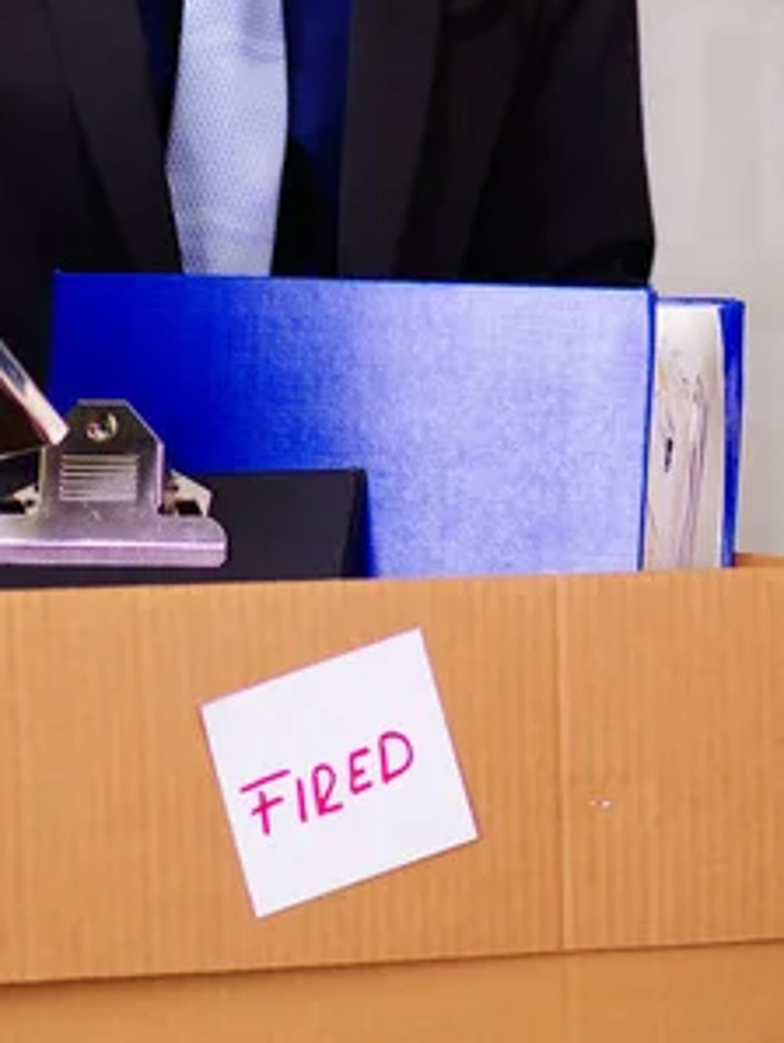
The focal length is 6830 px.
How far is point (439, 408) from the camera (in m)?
3.35
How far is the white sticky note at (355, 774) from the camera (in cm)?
313.8
